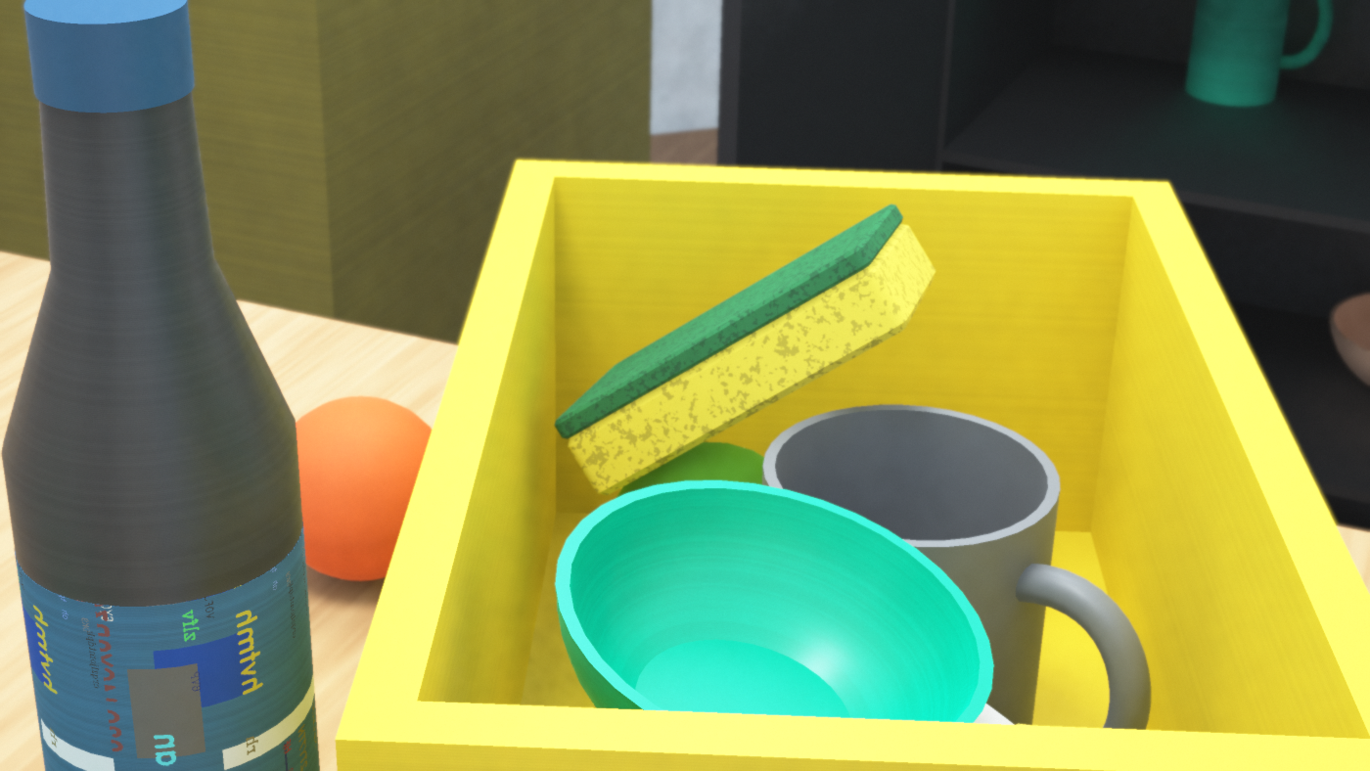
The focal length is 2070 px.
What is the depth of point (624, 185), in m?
0.628
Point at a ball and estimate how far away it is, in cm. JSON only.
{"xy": [357, 482], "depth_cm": 61.1}
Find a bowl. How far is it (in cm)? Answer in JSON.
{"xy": [763, 611], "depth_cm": 47.8}
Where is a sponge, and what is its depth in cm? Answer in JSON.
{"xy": [749, 351], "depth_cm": 55.0}
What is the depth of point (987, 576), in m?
0.502
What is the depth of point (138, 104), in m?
0.388
